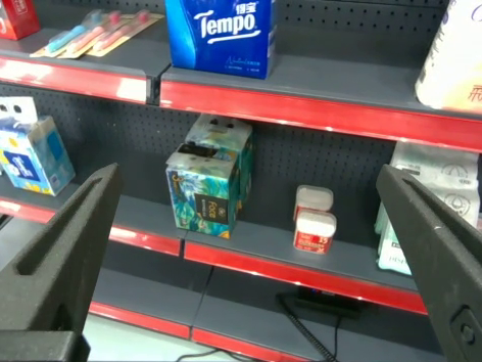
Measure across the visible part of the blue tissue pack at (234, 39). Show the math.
Physical size: about 15.6 cm
Edges: (170, 39), (274, 39)
Size in pixels = 274 - 170 = 104 px
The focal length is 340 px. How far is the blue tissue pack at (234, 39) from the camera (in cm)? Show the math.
Distance = focal length * physical size / size in pixels = 340 * 15.6 / 104 = 51.0 cm
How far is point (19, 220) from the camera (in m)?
1.218
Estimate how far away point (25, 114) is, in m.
0.754
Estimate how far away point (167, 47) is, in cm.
57.9
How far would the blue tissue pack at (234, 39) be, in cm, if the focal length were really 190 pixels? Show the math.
Distance = focal length * physical size / size in pixels = 190 * 15.6 / 104 = 28.5 cm
